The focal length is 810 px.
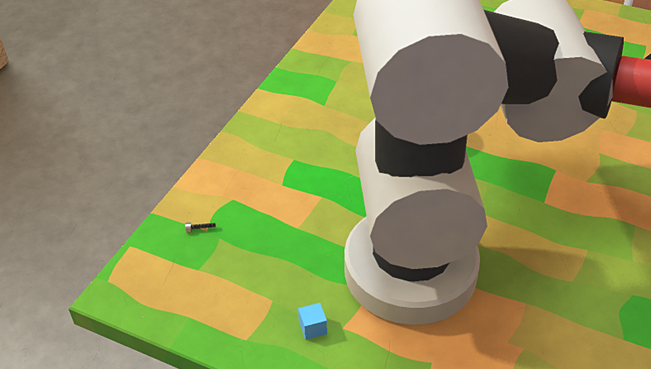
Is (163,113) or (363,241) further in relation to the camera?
(163,113)

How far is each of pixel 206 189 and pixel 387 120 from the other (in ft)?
1.21

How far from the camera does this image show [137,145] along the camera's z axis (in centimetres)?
229.2

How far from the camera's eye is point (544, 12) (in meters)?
0.80

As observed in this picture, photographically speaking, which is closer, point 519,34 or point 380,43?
point 380,43

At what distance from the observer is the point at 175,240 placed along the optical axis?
0.88m

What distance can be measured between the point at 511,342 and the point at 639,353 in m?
0.12

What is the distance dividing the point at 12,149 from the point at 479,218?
188.1 centimetres

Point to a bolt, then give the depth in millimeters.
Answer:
(198, 226), 887 millimeters

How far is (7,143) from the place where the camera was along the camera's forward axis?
230.5cm

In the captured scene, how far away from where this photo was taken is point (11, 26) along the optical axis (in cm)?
273.5

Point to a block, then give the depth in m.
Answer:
[312,321], 0.776 m

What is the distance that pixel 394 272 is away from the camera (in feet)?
2.60

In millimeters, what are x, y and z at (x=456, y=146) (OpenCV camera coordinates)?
(110, -32, 683)

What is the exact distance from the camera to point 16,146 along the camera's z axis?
229.5 cm

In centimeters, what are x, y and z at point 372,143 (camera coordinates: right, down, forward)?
(4.3, -3.8, 75.3)

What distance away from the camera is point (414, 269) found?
0.78m

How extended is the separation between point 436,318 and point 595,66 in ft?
0.92

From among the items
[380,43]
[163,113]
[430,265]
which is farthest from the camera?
[163,113]
